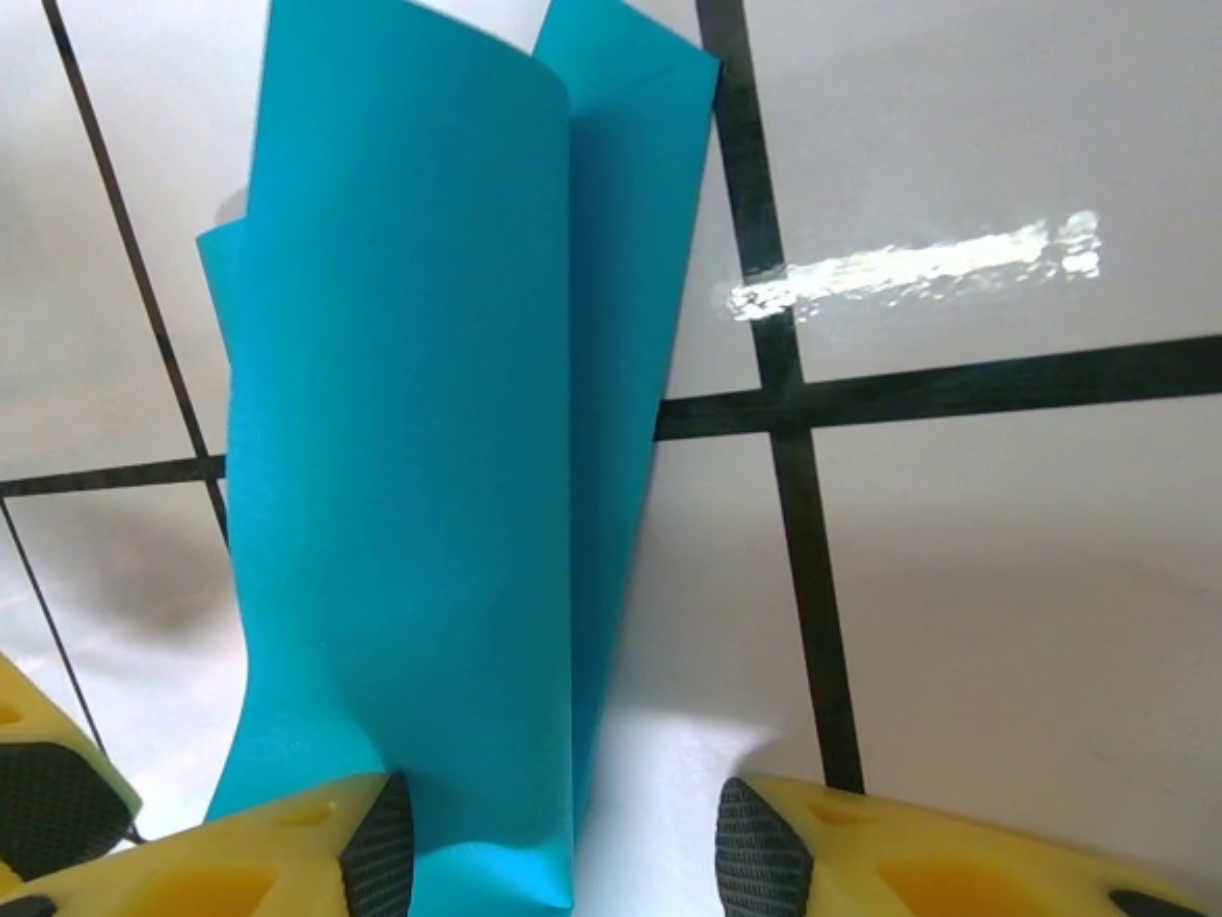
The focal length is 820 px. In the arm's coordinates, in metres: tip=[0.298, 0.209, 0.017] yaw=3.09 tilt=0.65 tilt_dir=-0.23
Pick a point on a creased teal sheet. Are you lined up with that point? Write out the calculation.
Creased teal sheet: pixel (402, 275)
Spot straight below the gripper: (574, 811)
Error right in the picture: about -0.005 m
Error up in the picture: about 0.060 m
Picture right, in the arm's axes = (cos(yaw), sin(yaw)) = (cos(3.09), sin(3.09)) = (-0.999, 0.052)
Picture up, in the arm's axes = (-sin(yaw), cos(yaw)) = (-0.052, -0.999)
Move = error right * picture right + error up * picture up = -0.005 * (-0.999, 0.052) + 0.060 * (-0.052, -0.999) = (0.002, -0.060) m
Target = tip + move = (0.298, 0.209) + (0.002, -0.060) = (0.300, 0.149) m
Distance to move = sqrt(0.002^2 + (-0.060)^2) = 0.060 m
Lined up (within 0.02 m)? 0.060 >= 0.02, so no
